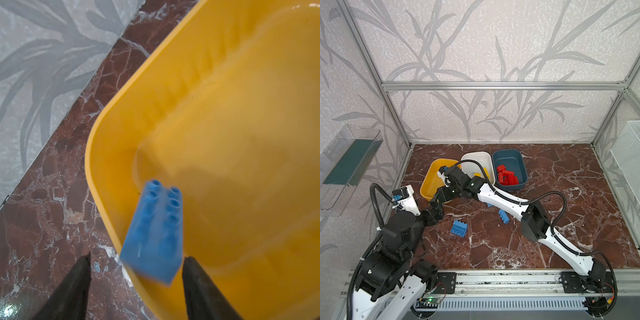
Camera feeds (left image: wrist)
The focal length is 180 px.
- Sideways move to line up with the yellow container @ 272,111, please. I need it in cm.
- right: 11.7 centimetres
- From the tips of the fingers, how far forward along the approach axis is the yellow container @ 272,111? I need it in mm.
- 88 millimetres
